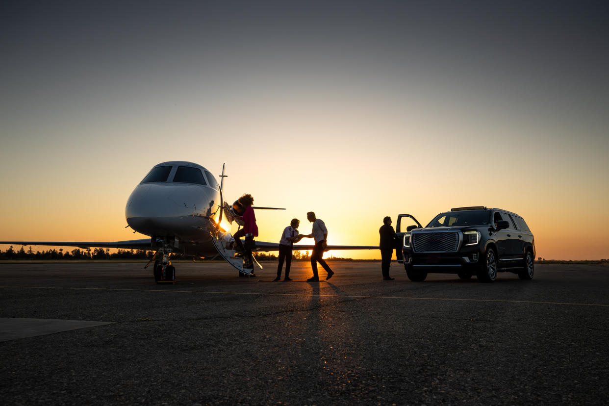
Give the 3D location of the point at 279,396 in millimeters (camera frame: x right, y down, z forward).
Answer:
(-128, 986, 2234)

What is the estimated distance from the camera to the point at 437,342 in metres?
3.55

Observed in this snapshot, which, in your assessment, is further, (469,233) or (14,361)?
(469,233)

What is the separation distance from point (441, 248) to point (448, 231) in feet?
1.66

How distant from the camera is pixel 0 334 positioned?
12.3 feet

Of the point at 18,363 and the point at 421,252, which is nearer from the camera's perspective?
the point at 18,363

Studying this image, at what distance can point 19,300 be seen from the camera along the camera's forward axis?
6.46m

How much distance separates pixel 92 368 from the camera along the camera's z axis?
8.89 feet

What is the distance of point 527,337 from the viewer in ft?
12.6

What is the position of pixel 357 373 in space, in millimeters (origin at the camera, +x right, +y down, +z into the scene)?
(319, 1030, 2658)

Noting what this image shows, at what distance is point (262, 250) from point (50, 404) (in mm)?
16511

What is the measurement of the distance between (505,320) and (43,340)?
447 cm

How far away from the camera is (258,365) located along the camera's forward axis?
284 cm

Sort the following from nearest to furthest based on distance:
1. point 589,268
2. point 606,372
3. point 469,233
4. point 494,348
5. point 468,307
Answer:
point 606,372 < point 494,348 < point 468,307 < point 469,233 < point 589,268

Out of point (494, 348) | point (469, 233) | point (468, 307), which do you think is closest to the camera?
point (494, 348)

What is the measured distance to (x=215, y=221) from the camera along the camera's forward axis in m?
12.4

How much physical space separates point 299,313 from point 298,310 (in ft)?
0.84

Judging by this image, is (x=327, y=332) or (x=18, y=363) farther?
(x=327, y=332)

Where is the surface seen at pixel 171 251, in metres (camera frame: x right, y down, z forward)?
(-3.25, 1.19, 10.73)

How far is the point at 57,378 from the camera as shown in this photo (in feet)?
8.20

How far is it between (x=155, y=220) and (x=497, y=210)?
9555 millimetres

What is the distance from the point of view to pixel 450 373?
267cm

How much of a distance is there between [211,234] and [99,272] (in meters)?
8.52
